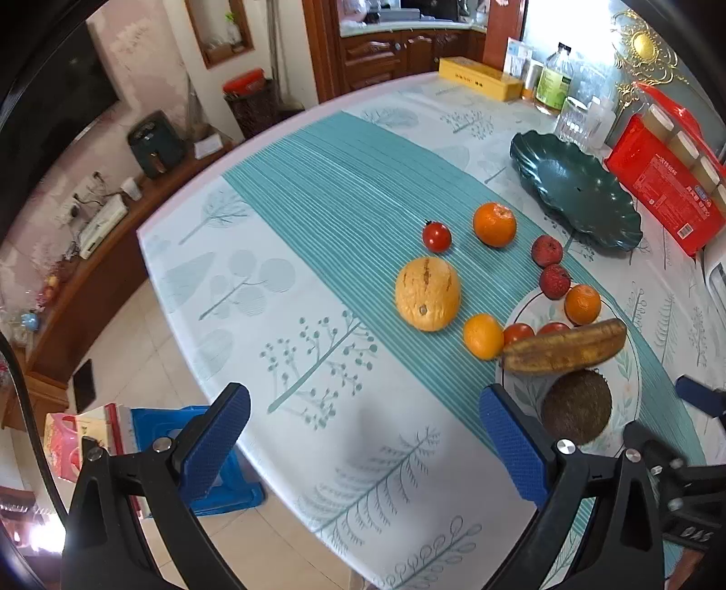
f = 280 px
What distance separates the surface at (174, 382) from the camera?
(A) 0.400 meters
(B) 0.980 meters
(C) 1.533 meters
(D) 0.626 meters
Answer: B
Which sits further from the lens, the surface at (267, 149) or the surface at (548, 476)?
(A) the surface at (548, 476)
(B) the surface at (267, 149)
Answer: B
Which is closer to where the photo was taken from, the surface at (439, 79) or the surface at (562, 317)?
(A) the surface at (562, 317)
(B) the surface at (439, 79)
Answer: A
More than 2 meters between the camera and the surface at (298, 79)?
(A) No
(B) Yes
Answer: A
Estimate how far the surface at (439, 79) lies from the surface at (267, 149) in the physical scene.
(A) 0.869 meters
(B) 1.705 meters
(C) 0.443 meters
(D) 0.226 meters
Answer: C
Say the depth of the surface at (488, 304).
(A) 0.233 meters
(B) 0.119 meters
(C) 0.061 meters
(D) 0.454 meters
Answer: A
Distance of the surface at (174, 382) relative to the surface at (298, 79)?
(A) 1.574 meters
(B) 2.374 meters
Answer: A
